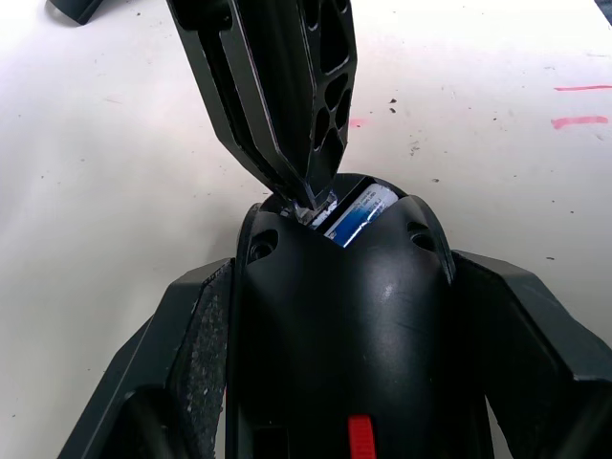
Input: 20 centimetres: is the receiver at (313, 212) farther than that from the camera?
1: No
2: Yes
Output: 1: No
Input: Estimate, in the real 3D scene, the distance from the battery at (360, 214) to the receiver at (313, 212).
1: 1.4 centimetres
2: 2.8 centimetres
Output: 1: 1.4 centimetres
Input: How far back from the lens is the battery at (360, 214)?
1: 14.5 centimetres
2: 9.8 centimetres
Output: 2: 9.8 centimetres
